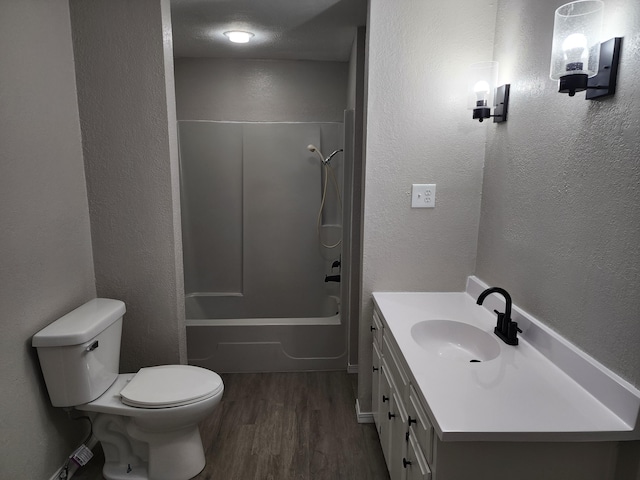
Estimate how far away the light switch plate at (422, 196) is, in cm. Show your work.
Edge pixels: (411, 196), (435, 196)
Real span ~ 12.0 cm
Span in the image = 435 - 411 = 24 px
Focal length ~ 420 px
Depth = focal length * real span / span in the image = 420 * 12.0 / 24 = 210.0 cm
